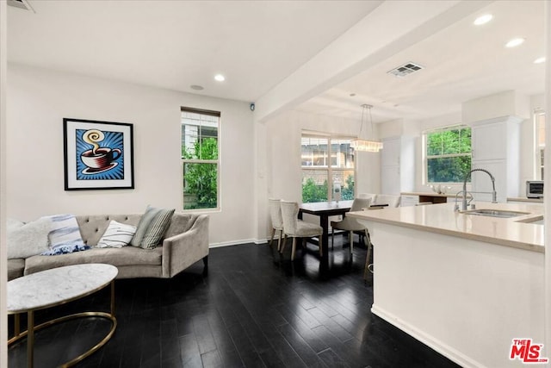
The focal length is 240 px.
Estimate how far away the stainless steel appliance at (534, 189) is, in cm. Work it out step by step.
Edge pixels: (534, 180), (534, 198)
Actual size: about 29.5 cm
Size in the image = 198 - 180 = 18 px
Depth = focal length * actual size / size in the image = 240 * 29.5 / 18 = 393.3 cm
